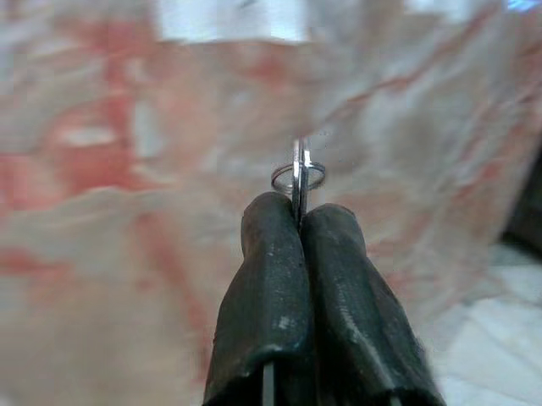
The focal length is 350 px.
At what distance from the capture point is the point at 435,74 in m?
0.383

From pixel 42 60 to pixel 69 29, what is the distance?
0.022m

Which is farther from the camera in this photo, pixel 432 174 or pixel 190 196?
pixel 432 174

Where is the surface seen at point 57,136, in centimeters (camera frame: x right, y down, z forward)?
(-12.5, -3.8, 19.9)

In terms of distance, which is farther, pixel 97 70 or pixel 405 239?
pixel 405 239

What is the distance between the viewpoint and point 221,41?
23.0 centimetres

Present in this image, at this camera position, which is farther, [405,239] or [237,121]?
[405,239]

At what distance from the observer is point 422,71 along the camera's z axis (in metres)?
0.367

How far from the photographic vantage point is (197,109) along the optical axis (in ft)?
0.788

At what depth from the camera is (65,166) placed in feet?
0.682

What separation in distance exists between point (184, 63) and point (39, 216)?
0.132 meters

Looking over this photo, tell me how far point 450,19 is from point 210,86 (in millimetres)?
283

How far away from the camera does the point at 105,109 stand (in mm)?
207

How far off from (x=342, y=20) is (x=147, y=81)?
167 millimetres

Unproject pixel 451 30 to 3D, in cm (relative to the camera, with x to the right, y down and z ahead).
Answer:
(19.4, -18.6, 36.7)

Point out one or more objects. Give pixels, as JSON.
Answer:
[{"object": "key ring", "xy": [299, 175]}]

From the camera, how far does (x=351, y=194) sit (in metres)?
0.385

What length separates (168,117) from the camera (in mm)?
231
